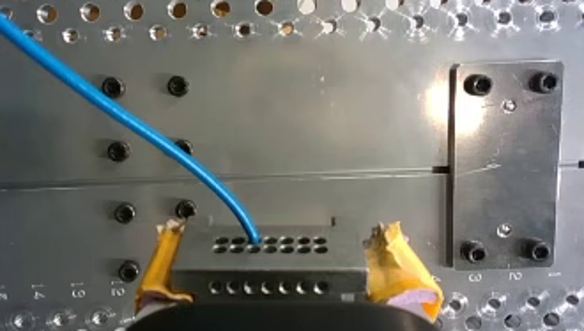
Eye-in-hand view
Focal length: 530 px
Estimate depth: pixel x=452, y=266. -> ~0.270 metres
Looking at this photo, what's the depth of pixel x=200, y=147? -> ~0.256 metres
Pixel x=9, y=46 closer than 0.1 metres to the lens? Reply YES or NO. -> NO
